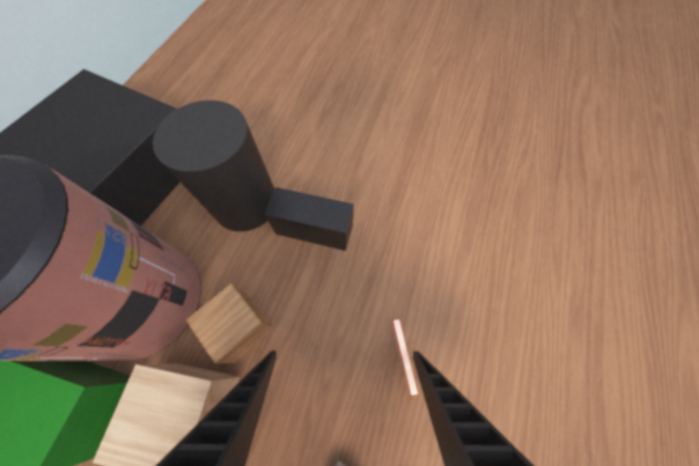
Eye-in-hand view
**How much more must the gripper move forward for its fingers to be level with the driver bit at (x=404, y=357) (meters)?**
about 0.012 m

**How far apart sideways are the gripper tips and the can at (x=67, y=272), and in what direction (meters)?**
left 0.098 m

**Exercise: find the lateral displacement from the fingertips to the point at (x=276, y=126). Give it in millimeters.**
left 62 mm

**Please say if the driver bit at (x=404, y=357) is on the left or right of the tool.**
right

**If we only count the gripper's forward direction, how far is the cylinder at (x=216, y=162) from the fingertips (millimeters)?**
about 14 mm

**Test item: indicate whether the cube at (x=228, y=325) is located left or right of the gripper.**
left

